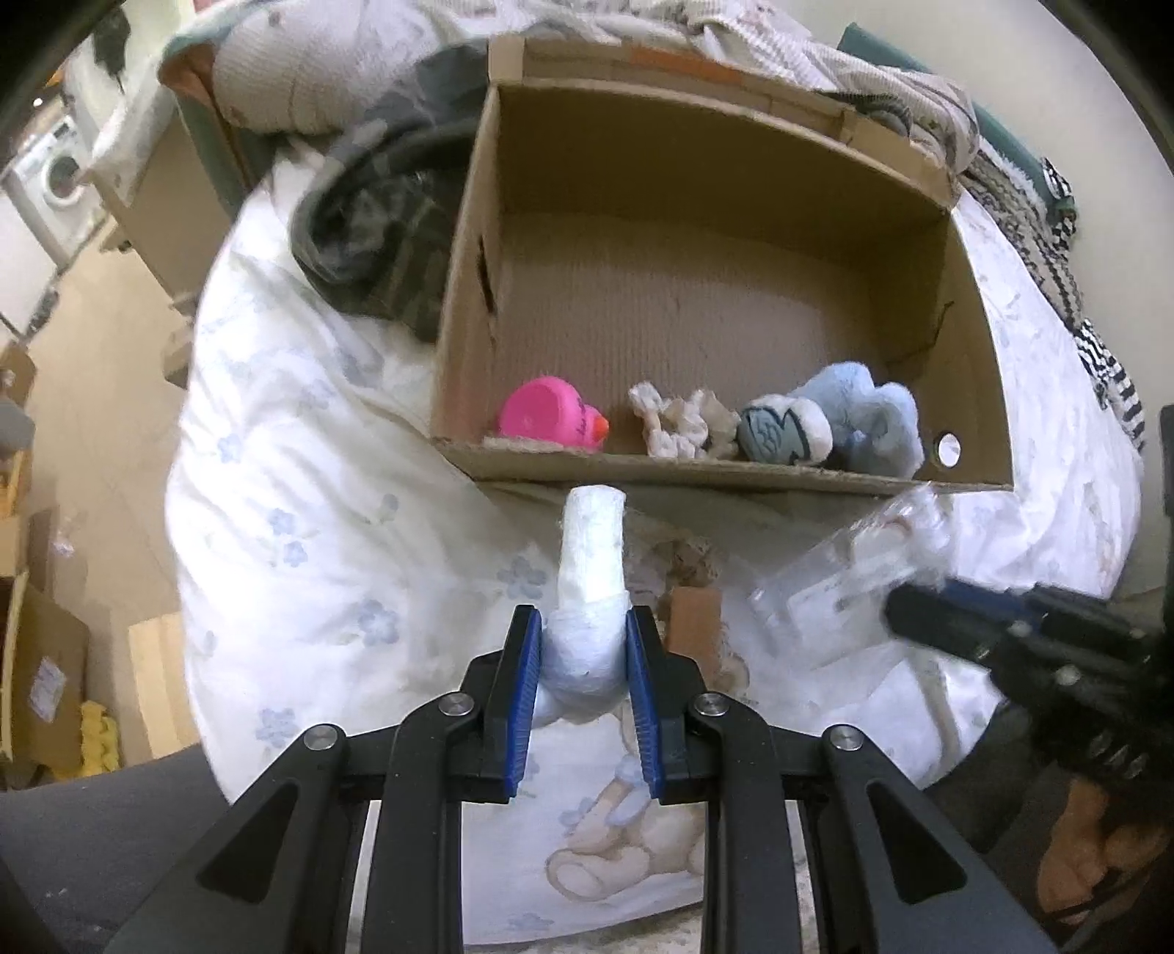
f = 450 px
If the robot pushed the pink rubber duck sideways toward the light blue plush toy, would it push to the right or left, as seen by the camera? Answer: Right.
If a vertical line swept across the image from left to right, which would it hit last: the light blue plush toy or the pink rubber duck? Answer: The light blue plush toy.
